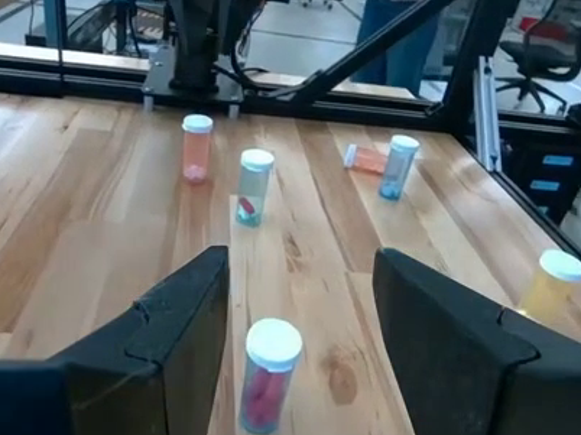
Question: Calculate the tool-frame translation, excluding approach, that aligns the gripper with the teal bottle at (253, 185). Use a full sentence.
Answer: Aligning the claw with the teal bottle at (253, 185) in the gripper's own frame takes 2.3 centimetres to the left and 7.4 centimetres down.

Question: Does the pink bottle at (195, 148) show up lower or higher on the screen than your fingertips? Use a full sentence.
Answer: The pink bottle at (195, 148) is higher in the frame.

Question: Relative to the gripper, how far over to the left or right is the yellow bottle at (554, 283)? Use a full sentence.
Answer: In the left-right direction, the yellow bottle at (554, 283) is displaced from the claw by 18.2 centimetres to the right.

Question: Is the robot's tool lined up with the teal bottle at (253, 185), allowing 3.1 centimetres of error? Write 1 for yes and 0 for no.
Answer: 0

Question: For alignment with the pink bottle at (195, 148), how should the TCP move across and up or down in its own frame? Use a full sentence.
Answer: Aligning the claw with the pink bottle at (195, 148) in gripper coordinates takes 7.7 centimetres to the left and 5.7 centimetres down.

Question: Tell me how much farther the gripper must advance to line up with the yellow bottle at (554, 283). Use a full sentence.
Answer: The axial distance from the jaws to the yellow bottle at (554, 283) is 17.7 centimetres.

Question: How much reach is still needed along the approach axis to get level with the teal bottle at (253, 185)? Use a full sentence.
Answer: The forward distance from the fingertips along the gripper's pointing direction to the teal bottle at (253, 185) is 26.7 centimetres.

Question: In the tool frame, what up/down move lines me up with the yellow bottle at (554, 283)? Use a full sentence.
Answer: The up/down offset of the yellow bottle at (554, 283) from the tool axis, in the gripper's frame, is 11.2 centimetres down.

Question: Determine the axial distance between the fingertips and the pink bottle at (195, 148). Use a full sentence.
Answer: The approach depth from the fingertips to the pink bottle at (195, 148) is about 32.2 centimetres.

